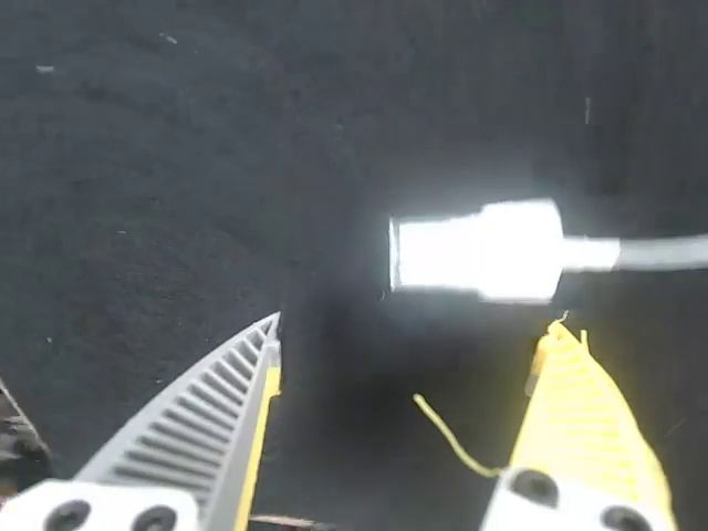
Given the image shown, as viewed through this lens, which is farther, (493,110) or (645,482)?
(493,110)

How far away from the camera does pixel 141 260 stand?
0.15 meters

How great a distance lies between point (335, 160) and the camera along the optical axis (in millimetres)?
138

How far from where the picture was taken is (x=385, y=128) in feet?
0.44

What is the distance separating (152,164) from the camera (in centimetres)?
13.9

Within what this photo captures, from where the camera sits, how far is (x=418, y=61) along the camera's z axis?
129 millimetres

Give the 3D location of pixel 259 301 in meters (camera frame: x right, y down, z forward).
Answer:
(-0.025, 0.013, 0.150)

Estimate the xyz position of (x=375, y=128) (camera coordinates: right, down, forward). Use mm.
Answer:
(9, -35, 135)

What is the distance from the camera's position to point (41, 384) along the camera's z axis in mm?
160

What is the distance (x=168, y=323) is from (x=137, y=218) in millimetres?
33

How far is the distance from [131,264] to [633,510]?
13.3cm

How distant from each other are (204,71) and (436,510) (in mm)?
157

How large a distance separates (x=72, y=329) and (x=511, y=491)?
0.440 ft

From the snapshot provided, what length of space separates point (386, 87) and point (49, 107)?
90 mm

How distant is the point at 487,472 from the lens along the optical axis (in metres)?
0.17

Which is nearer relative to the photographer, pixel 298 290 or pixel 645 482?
pixel 645 482

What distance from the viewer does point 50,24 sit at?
0.13m

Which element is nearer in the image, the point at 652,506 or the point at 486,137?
the point at 652,506

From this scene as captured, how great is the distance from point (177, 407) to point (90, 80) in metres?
0.09

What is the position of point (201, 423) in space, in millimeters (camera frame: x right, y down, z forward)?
(-26, 31, 94)

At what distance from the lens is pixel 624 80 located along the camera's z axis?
130mm
